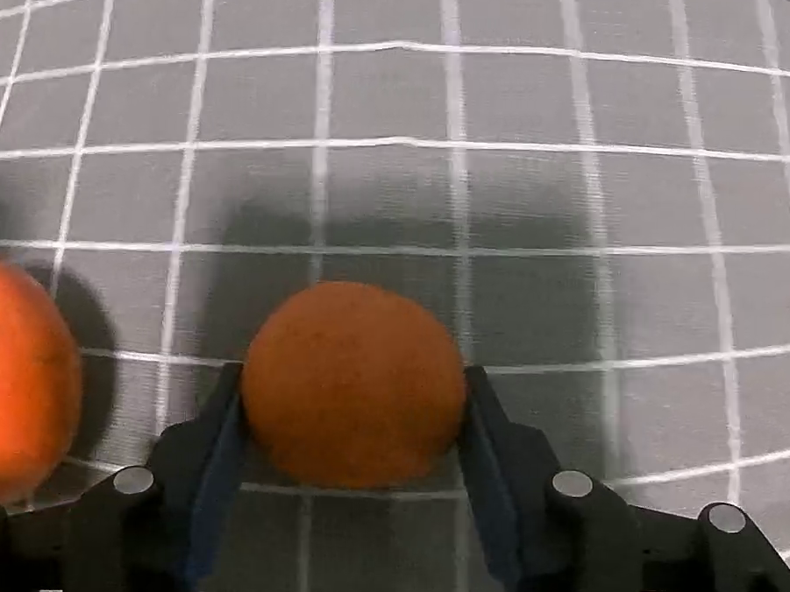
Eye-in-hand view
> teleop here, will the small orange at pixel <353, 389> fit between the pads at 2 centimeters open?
no
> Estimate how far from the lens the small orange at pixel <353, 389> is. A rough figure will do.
Looks like 0.09 meters.
